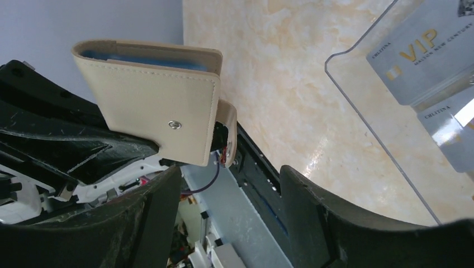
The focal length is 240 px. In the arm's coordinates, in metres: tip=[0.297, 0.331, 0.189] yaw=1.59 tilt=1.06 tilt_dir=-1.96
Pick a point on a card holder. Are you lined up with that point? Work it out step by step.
Card holder: pixel (157, 97)
Going straight down, the gripper lands at: (387, 111)
Offset right in the picture: about -0.032 m
Offset up in the picture: about 0.042 m
Picture right, in the arm's axes = (cos(yaw), sin(yaw)) = (cos(1.59), sin(1.59)) = (-0.019, 1.000)
Picture up, in the arm's axes = (-sin(yaw), cos(yaw)) = (-1.000, -0.019)
Move = offset right * picture right + offset up * picture up = -0.032 * (-0.019, 1.000) + 0.042 * (-1.000, -0.019) = (-0.041, -0.033) m
Goal = tip + move = (0.297, 0.331) + (-0.041, -0.033) = (0.256, 0.298) m
Distance to move = sqrt((-0.041)^2 + (-0.033)^2) = 0.053 m
Lined up (within 0.02 m)? 0.053 >= 0.02, so no
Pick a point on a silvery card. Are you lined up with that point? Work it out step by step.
Silvery card: pixel (423, 54)
Going straight down, the gripper lands at: (387, 111)
Offset right in the picture: about 0.020 m
Offset up in the picture: about 0.058 m
Picture right, in the arm's axes = (cos(yaw), sin(yaw)) = (cos(1.59), sin(1.59)) = (-0.019, 1.000)
Picture up, in the arm's axes = (-sin(yaw), cos(yaw)) = (-1.000, -0.019)
Move = offset right * picture right + offset up * picture up = 0.020 * (-0.019, 1.000) + 0.058 * (-1.000, -0.019) = (-0.058, 0.019) m
Goal = tip + move = (0.297, 0.331) + (-0.058, 0.019) = (0.239, 0.350) m
Distance to move = sqrt((-0.058)^2 + 0.019^2) = 0.061 m
Lined up (within 0.02 m)? 0.061 >= 0.02, so no
